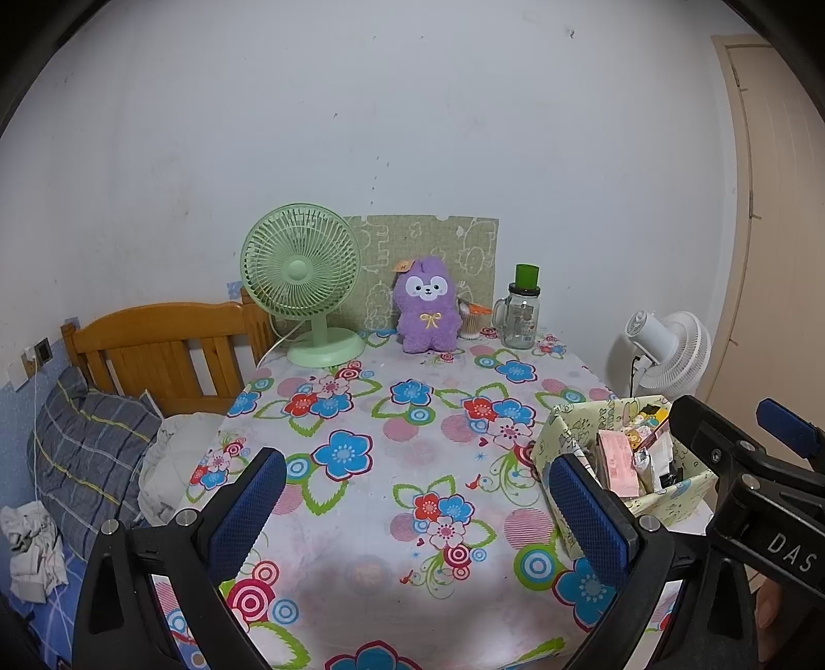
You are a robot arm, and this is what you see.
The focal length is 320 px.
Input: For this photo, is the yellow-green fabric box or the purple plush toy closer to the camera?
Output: yellow-green fabric box
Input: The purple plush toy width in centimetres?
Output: 12.5
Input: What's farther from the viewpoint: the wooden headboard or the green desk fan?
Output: wooden headboard
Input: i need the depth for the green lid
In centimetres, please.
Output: 63.8
